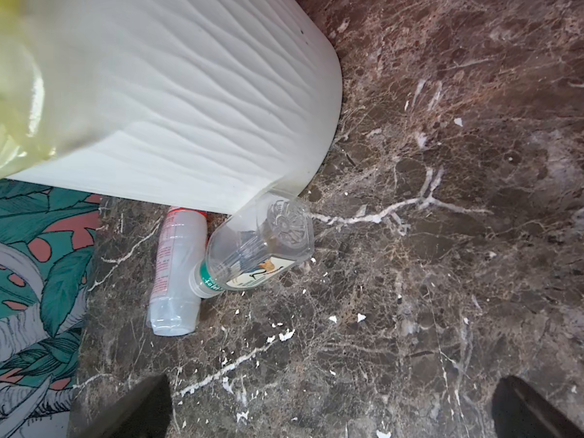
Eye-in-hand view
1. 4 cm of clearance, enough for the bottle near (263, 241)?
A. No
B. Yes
A
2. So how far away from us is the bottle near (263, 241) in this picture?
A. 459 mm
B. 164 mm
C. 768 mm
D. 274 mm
D
